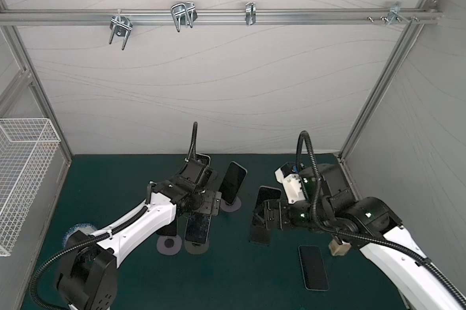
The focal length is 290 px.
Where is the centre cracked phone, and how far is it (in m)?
(198, 231), 0.916 m
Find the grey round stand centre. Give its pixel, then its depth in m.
(194, 248), 0.970 m
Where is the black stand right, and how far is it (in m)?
(261, 234), 1.016 m
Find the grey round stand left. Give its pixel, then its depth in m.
(168, 244), 0.981 m
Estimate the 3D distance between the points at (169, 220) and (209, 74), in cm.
58.5
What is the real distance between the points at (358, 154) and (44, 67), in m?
1.234
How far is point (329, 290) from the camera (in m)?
0.871
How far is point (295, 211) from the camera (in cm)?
62.7
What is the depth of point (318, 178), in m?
0.514
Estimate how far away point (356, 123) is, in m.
1.148
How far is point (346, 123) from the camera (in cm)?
118.2
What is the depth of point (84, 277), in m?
0.489
